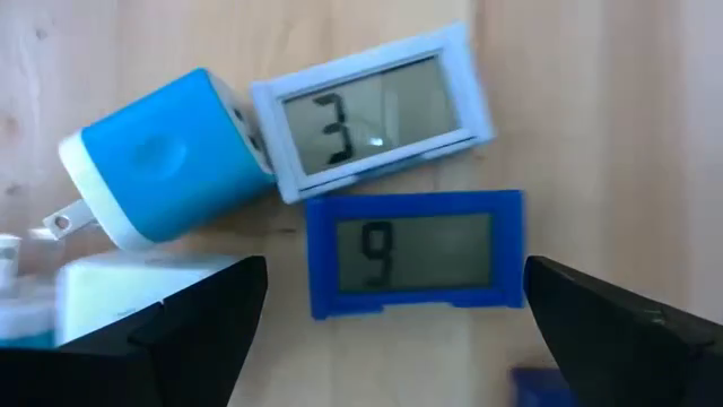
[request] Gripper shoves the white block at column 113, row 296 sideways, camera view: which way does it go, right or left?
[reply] left
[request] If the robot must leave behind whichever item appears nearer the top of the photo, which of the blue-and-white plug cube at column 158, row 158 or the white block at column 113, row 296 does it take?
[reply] the white block
